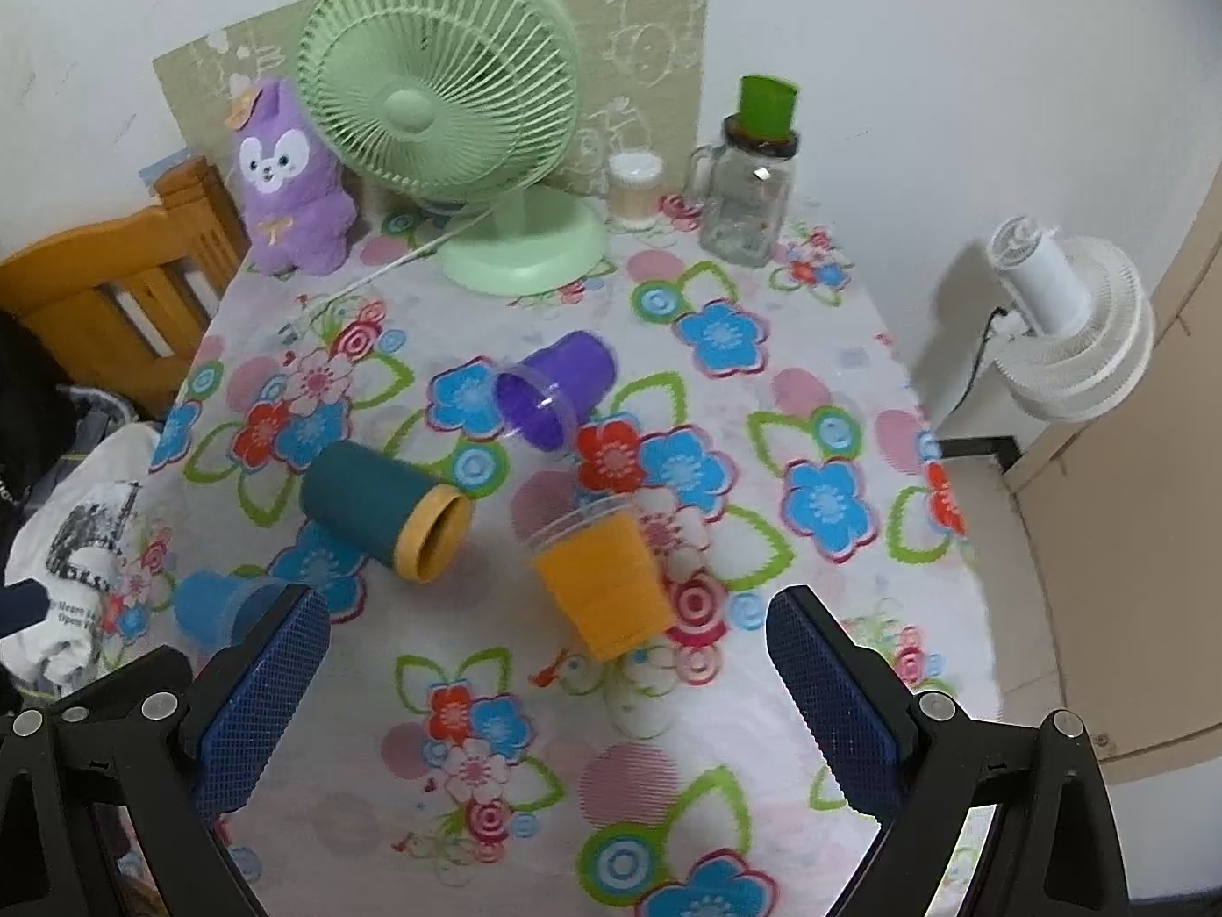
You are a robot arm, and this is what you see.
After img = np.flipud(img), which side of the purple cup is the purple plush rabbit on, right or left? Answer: Left.
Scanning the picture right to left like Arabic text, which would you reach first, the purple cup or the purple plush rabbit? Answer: The purple cup.
